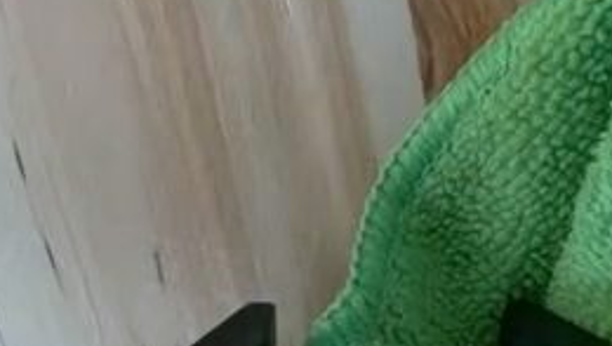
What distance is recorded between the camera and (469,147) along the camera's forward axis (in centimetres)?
9.6

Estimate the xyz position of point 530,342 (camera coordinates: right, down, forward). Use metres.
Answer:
(0.027, 0.021, 0.091)

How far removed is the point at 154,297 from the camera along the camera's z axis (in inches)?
4.65

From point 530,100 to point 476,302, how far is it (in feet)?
0.089

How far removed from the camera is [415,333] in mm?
100

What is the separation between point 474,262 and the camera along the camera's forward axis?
0.322 feet

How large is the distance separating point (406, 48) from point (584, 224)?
0.032m

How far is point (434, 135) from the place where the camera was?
9.8 centimetres

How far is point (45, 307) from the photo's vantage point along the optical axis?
4.87 inches

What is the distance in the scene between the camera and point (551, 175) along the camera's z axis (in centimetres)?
9.4

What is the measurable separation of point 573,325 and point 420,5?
45 mm

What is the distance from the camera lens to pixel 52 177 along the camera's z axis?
117 mm

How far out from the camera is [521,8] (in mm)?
94

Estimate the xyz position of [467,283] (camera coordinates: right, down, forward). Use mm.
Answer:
(21, 15, 99)

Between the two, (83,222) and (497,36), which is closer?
(497,36)

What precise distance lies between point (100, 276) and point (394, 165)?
2.01 inches

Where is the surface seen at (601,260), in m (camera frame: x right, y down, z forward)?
(0.036, 0.011, 0.091)

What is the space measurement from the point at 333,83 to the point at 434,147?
16 millimetres
